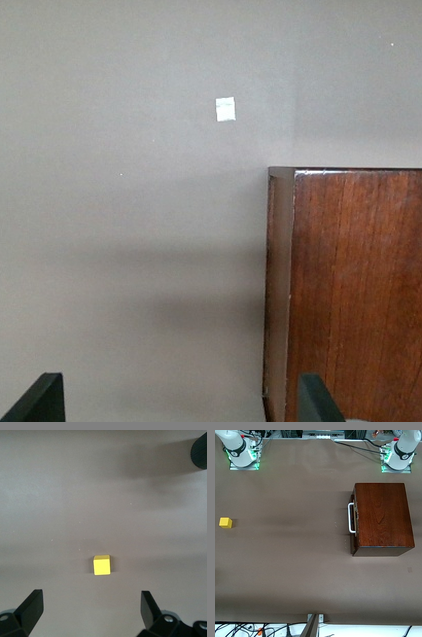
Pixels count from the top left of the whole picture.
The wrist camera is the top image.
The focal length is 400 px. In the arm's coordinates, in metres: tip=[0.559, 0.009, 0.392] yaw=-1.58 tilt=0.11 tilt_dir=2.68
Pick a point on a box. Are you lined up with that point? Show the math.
Box: at (410, 321)
Going straight down, the gripper lands at: (213, 225)
Error right in the picture ≈ 0.181 m
Error up in the picture ≈ -0.054 m
Picture right, in the arm's axes = (cos(yaw), sin(yaw)) = (cos(-1.58), sin(-1.58)) = (-0.009, -1.000)
Picture up, in the arm's axes = (-sin(yaw), cos(yaw)) = (1.000, -0.009)
Move = error right × picture right + error up × picture up = 0.181 × (-0.009, -1.000) + (-0.054) × (1.000, -0.009) = (-0.056, -0.181) m
Target = tip + move = (0.559, 0.009) + (-0.056, -0.181) = (0.503, -0.172) m
Length of the move = √((-0.056)² + (-0.181)²) = 0.189 m
Lined up (within 0.02 m)? 0.189 ≥ 0.02, so no
